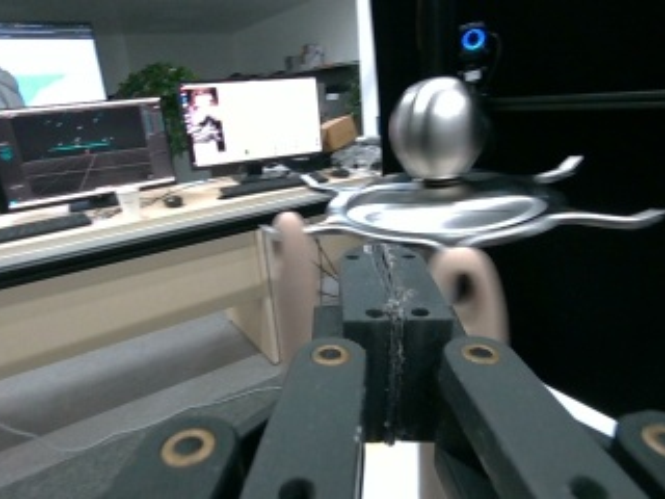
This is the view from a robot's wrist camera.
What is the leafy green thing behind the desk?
A plant

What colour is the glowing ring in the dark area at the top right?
The glowing ring is blue.

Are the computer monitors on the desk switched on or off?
Switched on

Along the viewing direction, how far away is the surface at <173, 167>? A rough figure will do. Tell me briefly.
Approximately 1.9m.

Using depth, how far is the surface at <154, 350> from the surface at <557, 242>? A rough figure will do. Tell me briefly.
roughly 1.8m

